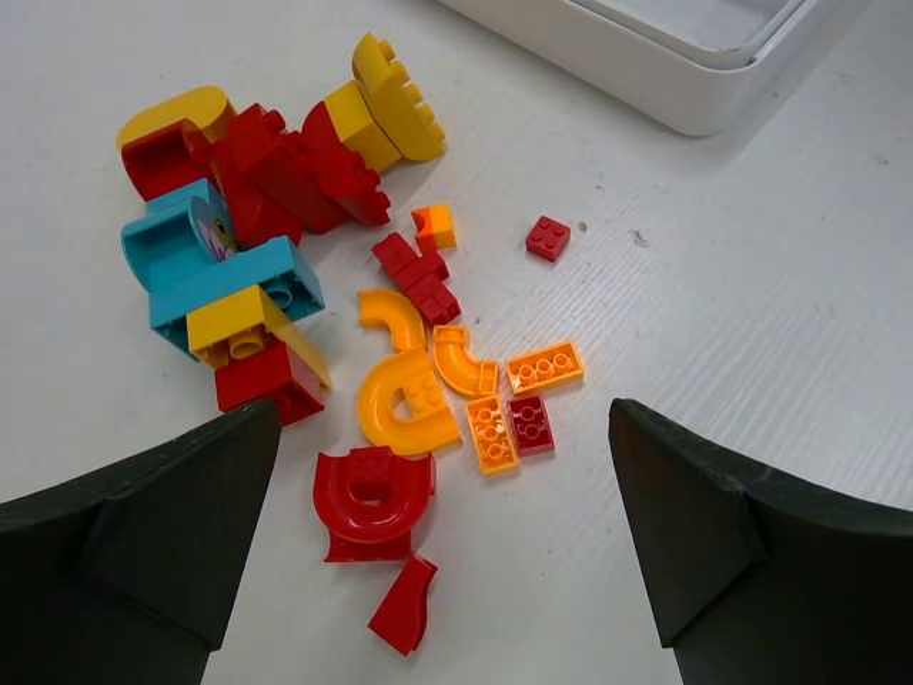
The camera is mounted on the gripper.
Question: Is the red block at <173, 156> to your left, gripper-wise?
Answer: Yes.

Question: how much further does the gripper need to advance to be level with the red block at <173, 156>
Measure in cm. Just the number.
Answer: 15.6

